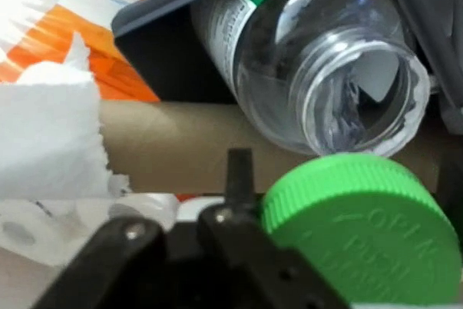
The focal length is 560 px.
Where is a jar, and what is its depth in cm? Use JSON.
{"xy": [314, 60], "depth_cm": 21.3}
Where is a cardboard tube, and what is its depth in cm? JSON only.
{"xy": [169, 145], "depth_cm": 25.5}
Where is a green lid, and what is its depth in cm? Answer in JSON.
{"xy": [368, 241], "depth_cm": 14.1}
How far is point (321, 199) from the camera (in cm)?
13.6
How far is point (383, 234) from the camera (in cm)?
14.1
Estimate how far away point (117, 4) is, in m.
0.592
